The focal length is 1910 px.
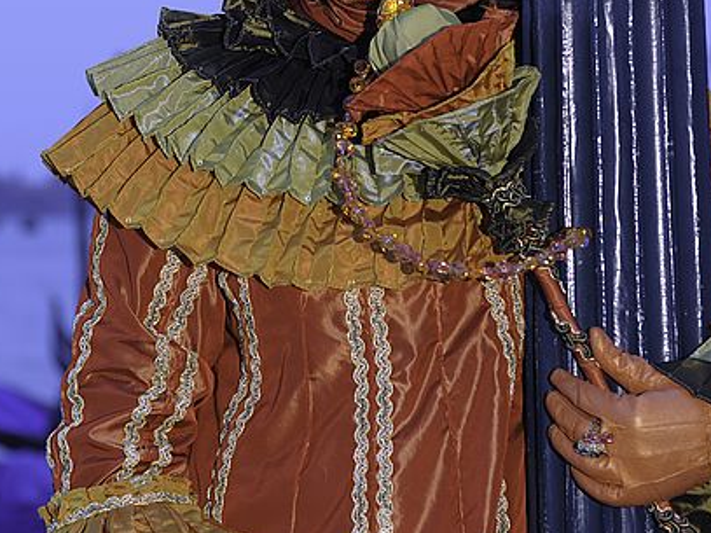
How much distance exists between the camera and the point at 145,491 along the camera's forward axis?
1676 mm

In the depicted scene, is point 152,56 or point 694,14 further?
point 152,56

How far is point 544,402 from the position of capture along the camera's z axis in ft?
5.01

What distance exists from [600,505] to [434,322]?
266mm

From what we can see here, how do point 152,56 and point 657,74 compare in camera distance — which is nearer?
point 657,74

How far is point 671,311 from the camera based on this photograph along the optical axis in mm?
1497

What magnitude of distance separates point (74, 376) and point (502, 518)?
15.8 inches

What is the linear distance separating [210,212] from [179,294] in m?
0.09

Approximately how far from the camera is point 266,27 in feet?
5.87

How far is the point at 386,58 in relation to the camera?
1593 mm

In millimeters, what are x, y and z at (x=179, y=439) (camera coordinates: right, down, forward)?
(-162, 159, 1758)

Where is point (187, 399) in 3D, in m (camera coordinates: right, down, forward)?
(-0.15, 0.12, 1.76)

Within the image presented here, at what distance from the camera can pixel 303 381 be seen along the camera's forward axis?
1.71 meters

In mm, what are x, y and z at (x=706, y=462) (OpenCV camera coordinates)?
(270, 150, 1499)

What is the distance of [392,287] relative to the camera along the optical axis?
1.70 meters

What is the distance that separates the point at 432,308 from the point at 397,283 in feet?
0.13

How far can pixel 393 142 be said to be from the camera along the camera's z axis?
1563mm

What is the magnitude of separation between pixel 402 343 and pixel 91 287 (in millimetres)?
295

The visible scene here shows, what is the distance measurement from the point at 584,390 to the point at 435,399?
231 mm

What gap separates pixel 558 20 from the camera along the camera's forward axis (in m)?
1.48
